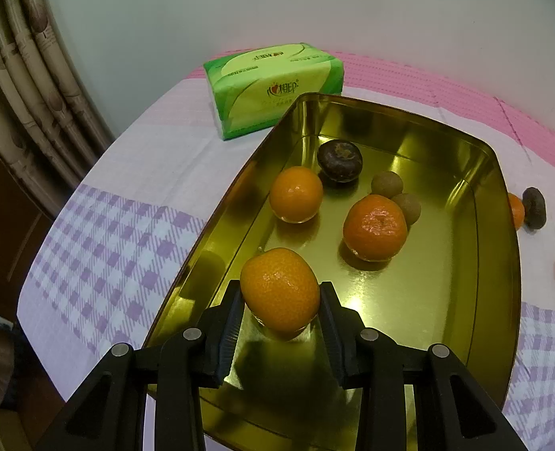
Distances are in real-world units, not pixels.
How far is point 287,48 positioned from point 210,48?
33.6cm

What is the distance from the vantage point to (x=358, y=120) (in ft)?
0.639

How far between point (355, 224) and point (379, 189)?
0.153 ft

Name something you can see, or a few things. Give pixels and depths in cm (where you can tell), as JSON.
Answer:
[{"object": "round orange mandarin", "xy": [280, 289], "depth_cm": 10.6}, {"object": "smaller orange mandarin", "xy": [297, 194], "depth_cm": 15.5}, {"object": "shiny gold rectangular metal tray", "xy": [490, 208]}, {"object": "dark purple-brown round fruit", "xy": [338, 161], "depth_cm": 17.8}, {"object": "larger deep-orange mandarin", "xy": [376, 227], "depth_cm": 13.5}]

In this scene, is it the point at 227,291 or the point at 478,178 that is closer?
the point at 227,291

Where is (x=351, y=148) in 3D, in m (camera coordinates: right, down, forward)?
(0.058, -0.061, 0.182)

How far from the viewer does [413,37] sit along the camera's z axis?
279mm

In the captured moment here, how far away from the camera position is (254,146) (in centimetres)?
22.9

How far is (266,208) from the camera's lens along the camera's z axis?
0.604 ft

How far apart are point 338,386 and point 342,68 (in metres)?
0.271

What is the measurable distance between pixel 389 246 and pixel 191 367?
0.121m

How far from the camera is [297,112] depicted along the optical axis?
18.9 centimetres

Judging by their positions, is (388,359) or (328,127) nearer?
(388,359)

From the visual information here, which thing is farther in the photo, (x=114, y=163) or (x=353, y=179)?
(x=114, y=163)

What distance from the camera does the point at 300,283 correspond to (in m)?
0.109

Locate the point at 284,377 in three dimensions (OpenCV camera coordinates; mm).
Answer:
(4, 88, 123)

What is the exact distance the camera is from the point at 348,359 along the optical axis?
6.9 cm

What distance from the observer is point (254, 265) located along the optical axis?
11.5 centimetres
